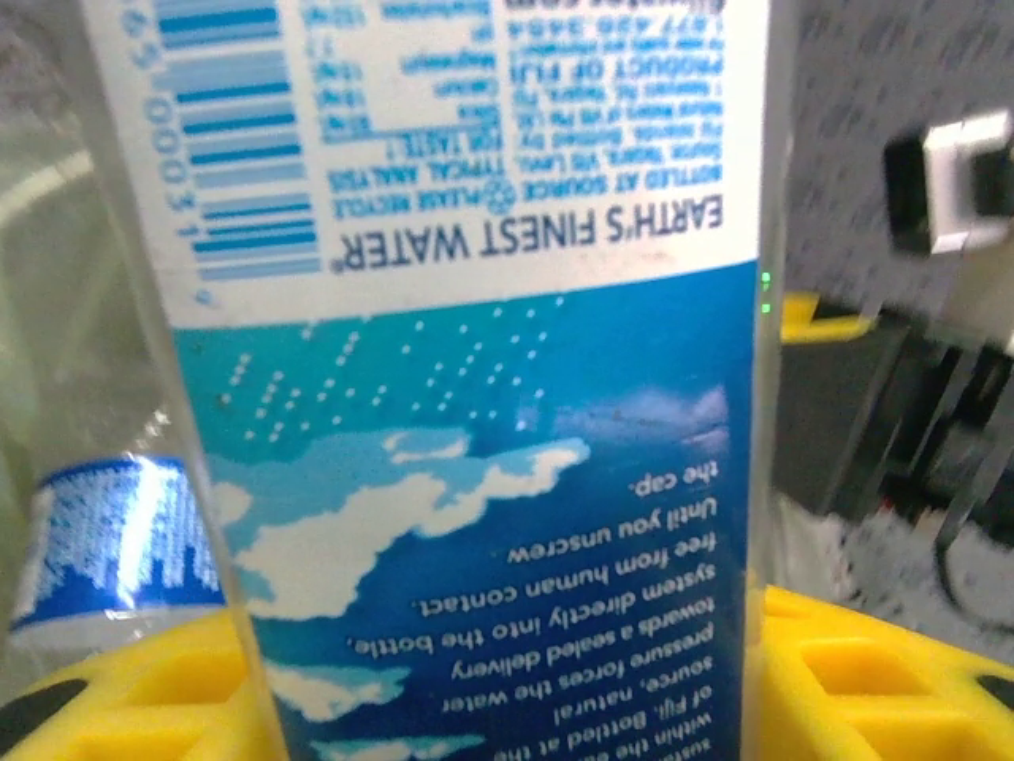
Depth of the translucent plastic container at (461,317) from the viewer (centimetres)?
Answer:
4.4 cm
